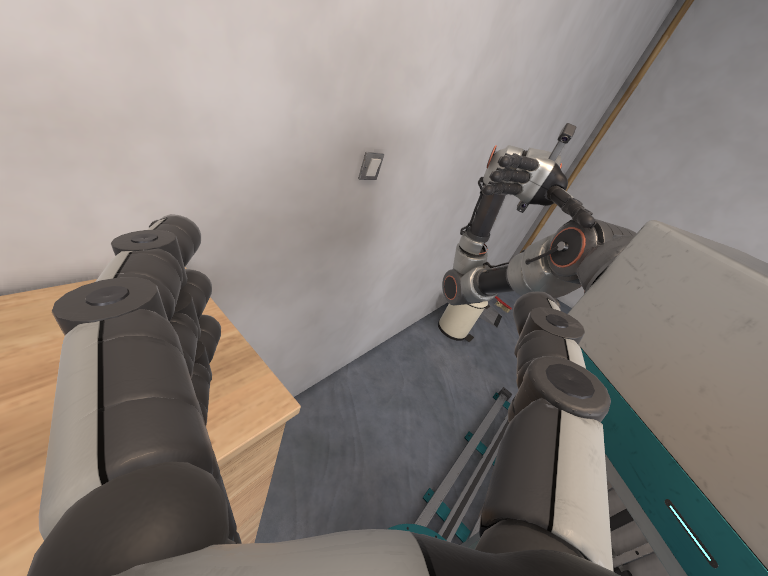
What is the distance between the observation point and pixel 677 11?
2.54 meters

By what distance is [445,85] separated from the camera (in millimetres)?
1015

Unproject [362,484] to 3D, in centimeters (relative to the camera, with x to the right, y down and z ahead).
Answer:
(-9.4, 86.3, 133.9)

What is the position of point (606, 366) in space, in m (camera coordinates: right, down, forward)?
(0.278, 0.098, 0.381)

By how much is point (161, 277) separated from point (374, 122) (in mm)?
932

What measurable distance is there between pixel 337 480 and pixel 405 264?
105.3 centimetres

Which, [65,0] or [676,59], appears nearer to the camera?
[65,0]

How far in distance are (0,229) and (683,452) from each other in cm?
91.8

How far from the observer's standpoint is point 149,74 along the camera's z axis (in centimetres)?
48.0

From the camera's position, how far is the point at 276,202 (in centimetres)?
79.4

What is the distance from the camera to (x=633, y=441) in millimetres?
339

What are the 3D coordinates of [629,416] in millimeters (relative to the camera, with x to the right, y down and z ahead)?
(278, 146, 346)

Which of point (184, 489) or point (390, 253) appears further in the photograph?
point (390, 253)

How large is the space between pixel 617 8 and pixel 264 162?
2263mm

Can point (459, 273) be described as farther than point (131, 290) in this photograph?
Yes

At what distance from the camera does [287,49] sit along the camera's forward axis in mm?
603

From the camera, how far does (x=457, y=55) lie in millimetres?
973

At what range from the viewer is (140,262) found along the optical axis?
8.0 cm

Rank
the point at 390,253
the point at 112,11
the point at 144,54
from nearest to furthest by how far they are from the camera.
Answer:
the point at 112,11 < the point at 144,54 < the point at 390,253

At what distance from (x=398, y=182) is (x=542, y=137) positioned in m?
1.50

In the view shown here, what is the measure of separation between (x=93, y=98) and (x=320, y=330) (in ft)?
3.40

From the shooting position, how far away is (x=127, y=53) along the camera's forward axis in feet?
1.48

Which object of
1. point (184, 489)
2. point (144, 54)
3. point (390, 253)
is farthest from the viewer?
point (390, 253)
